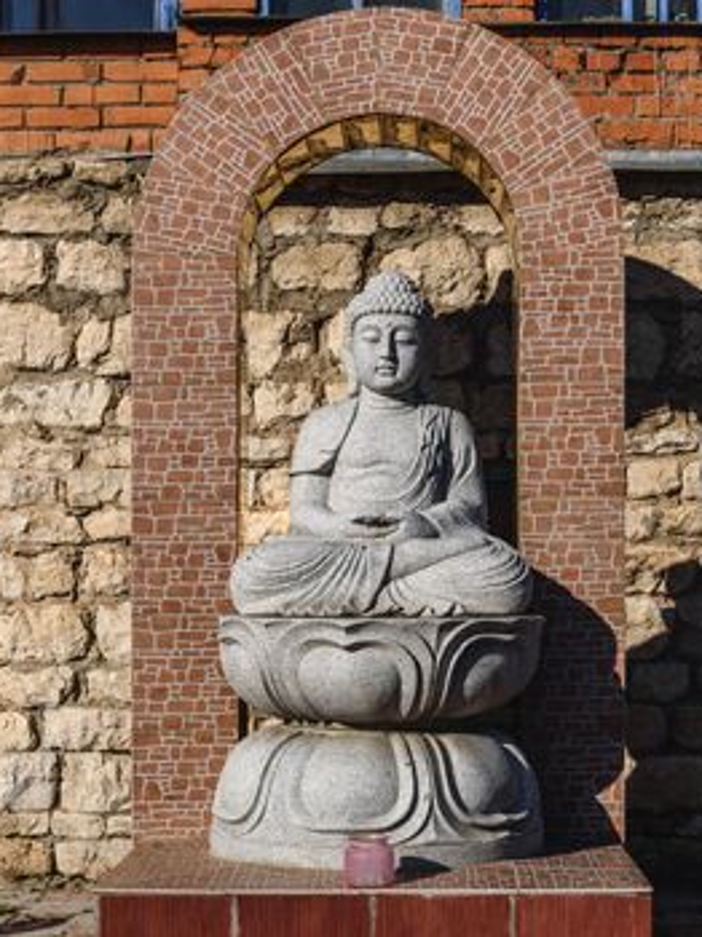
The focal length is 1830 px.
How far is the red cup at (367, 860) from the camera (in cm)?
578.5
